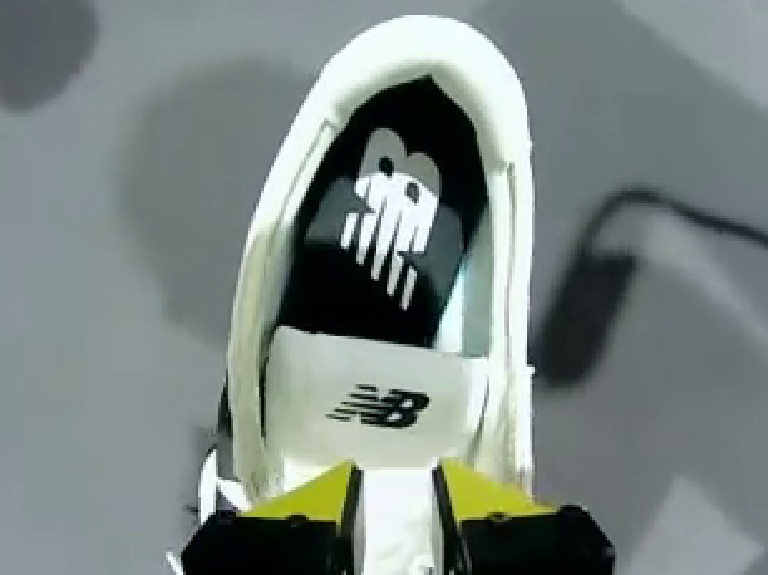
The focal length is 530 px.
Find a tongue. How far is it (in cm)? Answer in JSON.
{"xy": [372, 403], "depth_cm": 13.3}
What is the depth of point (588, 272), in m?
0.233
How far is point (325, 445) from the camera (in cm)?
13.3
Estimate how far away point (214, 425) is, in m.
0.217
